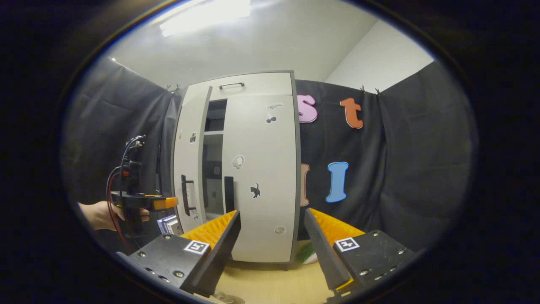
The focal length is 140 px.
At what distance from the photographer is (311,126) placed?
33.16 inches

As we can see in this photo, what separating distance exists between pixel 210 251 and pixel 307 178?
2.661 feet

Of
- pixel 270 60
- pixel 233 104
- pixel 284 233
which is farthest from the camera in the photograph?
pixel 270 60

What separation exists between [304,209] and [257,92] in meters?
0.812

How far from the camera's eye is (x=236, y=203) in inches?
17.42

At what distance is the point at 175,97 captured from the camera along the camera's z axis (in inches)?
32.58

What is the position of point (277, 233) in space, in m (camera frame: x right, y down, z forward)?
(0.027, 0.327, 0.424)

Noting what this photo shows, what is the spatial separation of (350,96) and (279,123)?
86.9cm

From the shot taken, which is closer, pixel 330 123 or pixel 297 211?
pixel 297 211

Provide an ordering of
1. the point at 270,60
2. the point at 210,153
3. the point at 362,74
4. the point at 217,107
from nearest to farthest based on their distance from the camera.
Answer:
the point at 217,107 < the point at 210,153 < the point at 362,74 < the point at 270,60

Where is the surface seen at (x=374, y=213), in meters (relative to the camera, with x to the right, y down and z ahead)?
(0.869, 0.550, 0.782)

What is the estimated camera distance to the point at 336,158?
829 mm

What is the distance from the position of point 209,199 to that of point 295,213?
22.15 inches

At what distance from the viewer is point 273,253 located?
1.359 ft

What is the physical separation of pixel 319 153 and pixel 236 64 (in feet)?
7.376

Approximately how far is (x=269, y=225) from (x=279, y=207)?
8.9cm

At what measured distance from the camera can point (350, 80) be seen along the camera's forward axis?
143.7 cm

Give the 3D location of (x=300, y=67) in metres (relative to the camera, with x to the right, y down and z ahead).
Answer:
(0.556, -1.864, 1.994)

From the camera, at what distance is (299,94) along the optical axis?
878mm

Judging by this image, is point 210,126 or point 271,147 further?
point 210,126

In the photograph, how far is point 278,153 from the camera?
461 millimetres

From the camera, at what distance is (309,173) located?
822 mm
